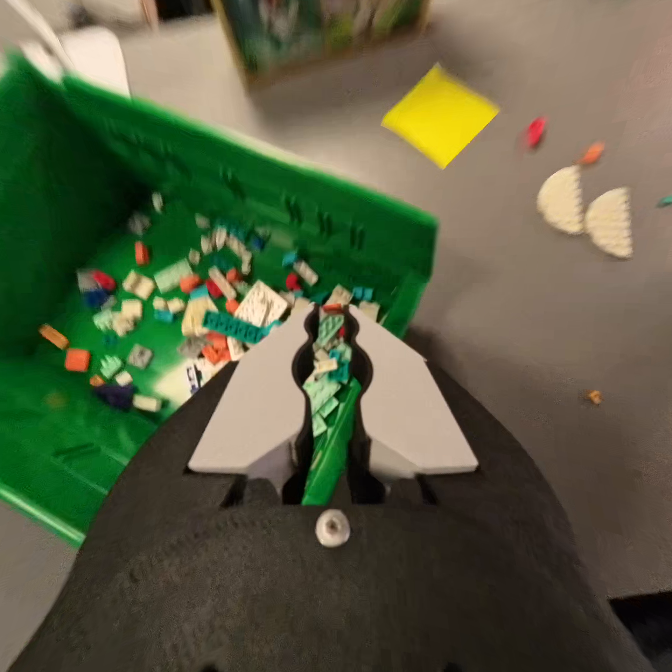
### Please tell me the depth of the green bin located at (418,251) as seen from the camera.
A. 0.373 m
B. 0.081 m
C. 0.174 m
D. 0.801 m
C

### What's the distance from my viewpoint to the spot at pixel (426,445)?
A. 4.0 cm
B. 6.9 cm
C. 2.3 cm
B

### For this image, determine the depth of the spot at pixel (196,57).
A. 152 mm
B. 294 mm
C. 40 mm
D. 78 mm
B

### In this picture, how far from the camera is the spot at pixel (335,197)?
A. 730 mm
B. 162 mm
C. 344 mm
B

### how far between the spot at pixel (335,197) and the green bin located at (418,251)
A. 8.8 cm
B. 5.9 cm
B

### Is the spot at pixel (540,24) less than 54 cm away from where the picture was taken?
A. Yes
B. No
A

